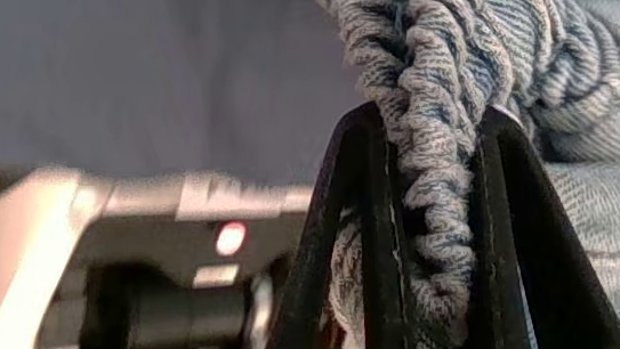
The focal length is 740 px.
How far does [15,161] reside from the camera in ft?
0.807

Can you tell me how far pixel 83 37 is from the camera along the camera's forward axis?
0.219 m

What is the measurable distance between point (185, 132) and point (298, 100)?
1.59 inches

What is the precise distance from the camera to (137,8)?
0.218 m

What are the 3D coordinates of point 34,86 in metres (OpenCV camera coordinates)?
(-0.082, -0.027, 0.226)

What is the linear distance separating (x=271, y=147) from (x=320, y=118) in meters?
0.021

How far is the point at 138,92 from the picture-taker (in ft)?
0.779

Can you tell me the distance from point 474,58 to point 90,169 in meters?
0.170

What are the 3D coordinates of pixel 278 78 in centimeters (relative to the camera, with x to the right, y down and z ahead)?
(-1.1, -3.3, 25.1)

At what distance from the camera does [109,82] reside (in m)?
0.232

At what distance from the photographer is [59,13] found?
21.2 cm

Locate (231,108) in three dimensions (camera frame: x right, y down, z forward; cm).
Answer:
(-2.7, -2.2, 25.3)

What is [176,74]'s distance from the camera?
0.237 metres

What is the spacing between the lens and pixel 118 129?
246mm

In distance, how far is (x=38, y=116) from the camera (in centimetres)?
23.4
